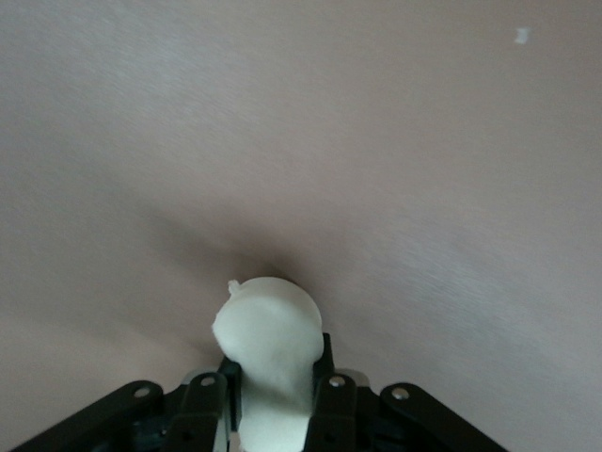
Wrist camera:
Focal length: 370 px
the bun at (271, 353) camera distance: 13.1 centimetres
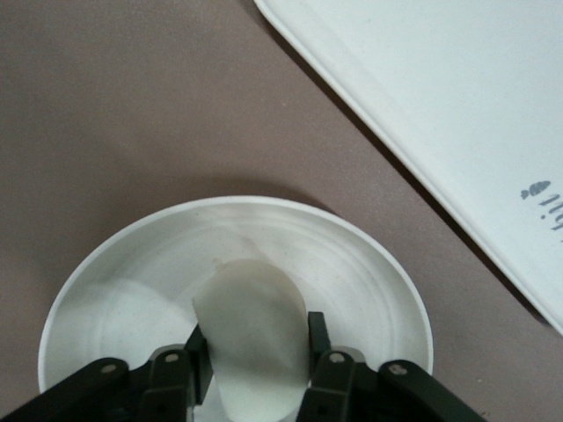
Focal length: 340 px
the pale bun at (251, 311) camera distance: 13.4 centimetres
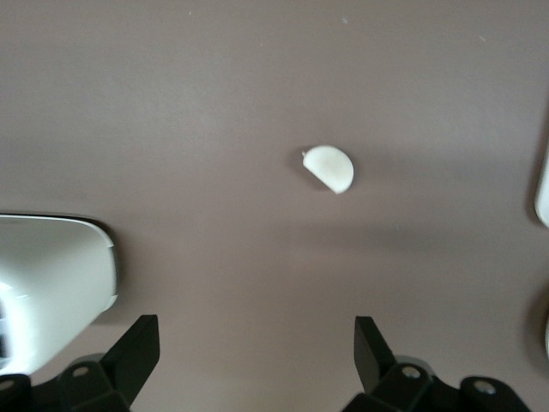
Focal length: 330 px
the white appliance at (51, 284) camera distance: 32.4 centimetres
